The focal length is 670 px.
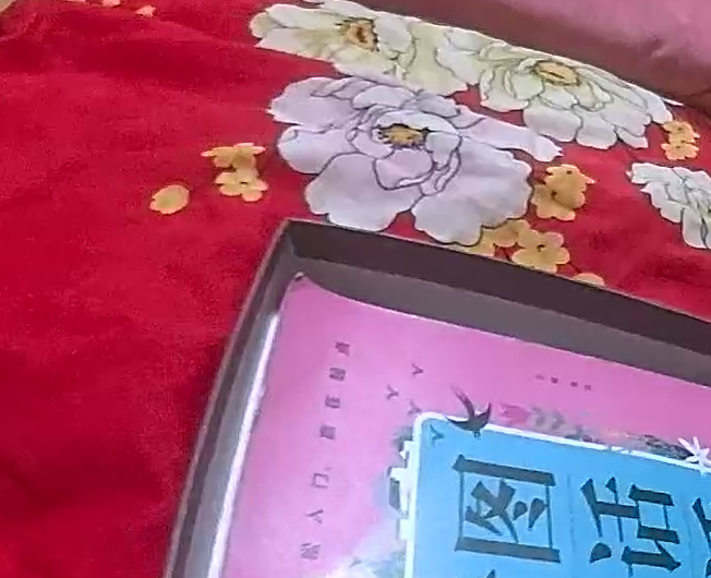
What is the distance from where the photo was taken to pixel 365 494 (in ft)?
0.706

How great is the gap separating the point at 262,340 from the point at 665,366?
7.00 inches

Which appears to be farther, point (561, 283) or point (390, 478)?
point (561, 283)

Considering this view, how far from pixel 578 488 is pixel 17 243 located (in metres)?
0.252

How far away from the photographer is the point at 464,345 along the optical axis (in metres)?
0.271

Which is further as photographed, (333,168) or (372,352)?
(333,168)

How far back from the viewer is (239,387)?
223mm

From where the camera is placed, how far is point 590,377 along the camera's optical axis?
10.68 inches

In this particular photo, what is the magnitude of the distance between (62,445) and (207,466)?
5.8 centimetres

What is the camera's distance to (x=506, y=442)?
0.790ft

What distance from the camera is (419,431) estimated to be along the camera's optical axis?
0.779 ft

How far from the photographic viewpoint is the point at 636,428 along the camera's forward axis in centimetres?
25.5

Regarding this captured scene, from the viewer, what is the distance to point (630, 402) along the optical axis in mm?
265

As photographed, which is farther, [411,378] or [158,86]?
[158,86]

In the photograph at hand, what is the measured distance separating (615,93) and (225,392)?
1.304ft

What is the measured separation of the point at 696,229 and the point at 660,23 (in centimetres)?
31.3

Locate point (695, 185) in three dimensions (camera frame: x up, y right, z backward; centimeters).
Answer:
(7.8, 21.6, -40.1)

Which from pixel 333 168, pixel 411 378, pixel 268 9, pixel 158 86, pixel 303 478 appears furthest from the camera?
pixel 268 9

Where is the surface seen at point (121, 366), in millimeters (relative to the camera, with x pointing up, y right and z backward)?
(-24, -84, -232)

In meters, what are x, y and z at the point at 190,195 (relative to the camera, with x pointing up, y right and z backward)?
(0.046, -0.078, -0.312)

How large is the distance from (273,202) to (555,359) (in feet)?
0.493

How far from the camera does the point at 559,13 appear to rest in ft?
1.761

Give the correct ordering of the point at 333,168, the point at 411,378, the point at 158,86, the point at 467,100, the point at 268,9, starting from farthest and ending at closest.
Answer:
1. the point at 268,9
2. the point at 467,100
3. the point at 158,86
4. the point at 333,168
5. the point at 411,378
